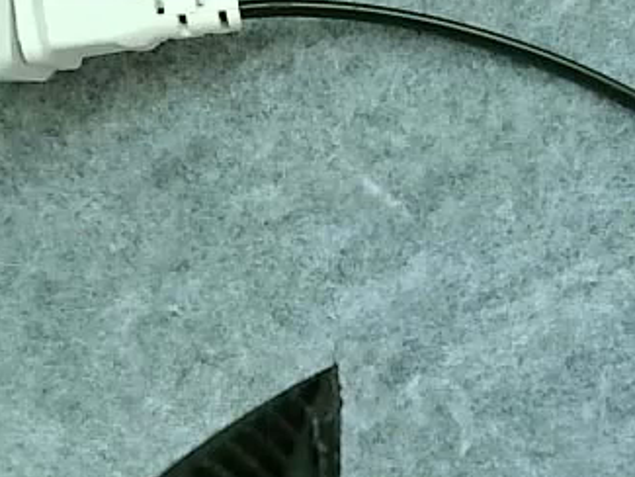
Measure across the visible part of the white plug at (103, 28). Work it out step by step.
Real size ≈ 3.4 cm
Edge pixels: (16, 24), (211, 34)
Apparent size = √((211 - 16)² + (34 - 24)²) = 195 px
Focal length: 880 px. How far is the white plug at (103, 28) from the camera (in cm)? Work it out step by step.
Depth = focal length × real size / apparent size = 880 × 3.4 / 195 = 15.3 cm
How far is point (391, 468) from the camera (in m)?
0.197
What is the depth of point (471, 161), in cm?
18.1
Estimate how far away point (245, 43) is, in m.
0.179
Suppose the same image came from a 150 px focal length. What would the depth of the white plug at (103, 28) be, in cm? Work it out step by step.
Depth = focal length × real size / apparent size = 150 × 3.4 / 195 = 2.6 cm
